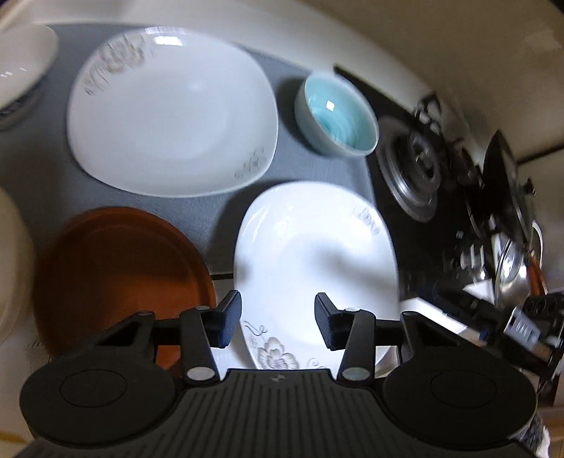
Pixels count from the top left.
camera-to-round plate at (120,281) distance (cm): 17.8
the spot at pixel (268,314) camera range (cm): 24.2
further back: the grey mat at (211,211) or the black stove at (422,169): black stove
depth to the turquoise bowl at (336,112) (cm): 33.2
spatial distance the round plate at (120,281) to the spot at pixel (86,221) (cm): 5.6
line length the grey mat at (211,211) to the spot at pixel (110,402) (cm): 20.5
the spot at pixel (393,138) range from camera (cm): 41.3
